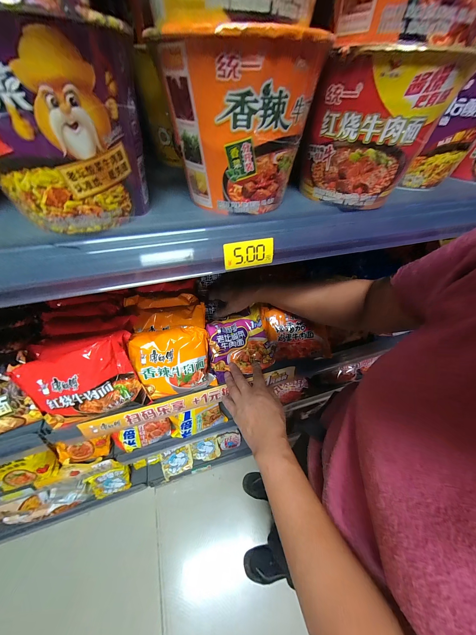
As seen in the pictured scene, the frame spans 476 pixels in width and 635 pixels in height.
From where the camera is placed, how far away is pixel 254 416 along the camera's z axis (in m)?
0.346

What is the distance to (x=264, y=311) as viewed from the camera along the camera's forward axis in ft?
1.565

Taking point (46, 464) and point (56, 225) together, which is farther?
point (46, 464)

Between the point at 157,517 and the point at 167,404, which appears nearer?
the point at 167,404

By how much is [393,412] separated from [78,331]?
480mm

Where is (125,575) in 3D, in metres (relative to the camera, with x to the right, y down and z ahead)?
(-0.537, 1.237, 1.003)

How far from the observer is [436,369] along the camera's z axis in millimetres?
175

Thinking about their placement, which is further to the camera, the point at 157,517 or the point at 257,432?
the point at 157,517

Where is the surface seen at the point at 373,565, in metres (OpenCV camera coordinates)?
(0.141, 0.257, 0.217)

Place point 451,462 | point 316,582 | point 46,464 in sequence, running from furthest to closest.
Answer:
point 46,464
point 316,582
point 451,462

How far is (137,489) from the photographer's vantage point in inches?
35.61

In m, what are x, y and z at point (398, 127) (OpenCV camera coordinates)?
(0.128, -0.151, 0.167)

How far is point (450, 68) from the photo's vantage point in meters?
0.144

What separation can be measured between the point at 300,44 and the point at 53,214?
0.193 m

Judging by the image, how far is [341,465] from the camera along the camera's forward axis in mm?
258

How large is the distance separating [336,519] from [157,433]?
0.540m

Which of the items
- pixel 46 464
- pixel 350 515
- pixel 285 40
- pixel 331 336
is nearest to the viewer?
pixel 285 40

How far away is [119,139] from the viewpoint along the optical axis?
145mm

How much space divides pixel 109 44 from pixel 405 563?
38.3 cm

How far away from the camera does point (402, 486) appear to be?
0.167m

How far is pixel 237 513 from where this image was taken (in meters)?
1.093

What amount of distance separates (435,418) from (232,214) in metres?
0.245

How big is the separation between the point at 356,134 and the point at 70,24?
19.7 cm
